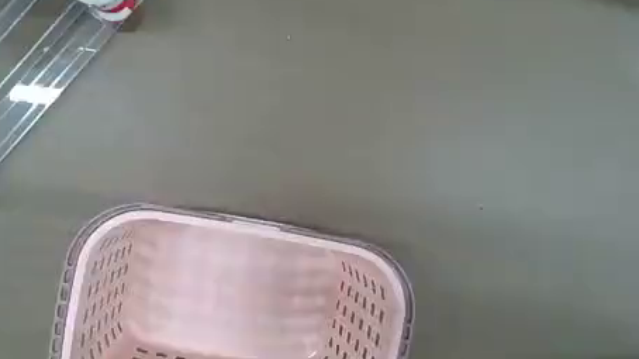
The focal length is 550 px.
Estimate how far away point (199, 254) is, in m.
0.626
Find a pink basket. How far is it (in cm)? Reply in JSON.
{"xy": [218, 330], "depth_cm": 63.5}
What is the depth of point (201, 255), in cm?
62.7
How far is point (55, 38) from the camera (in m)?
0.600
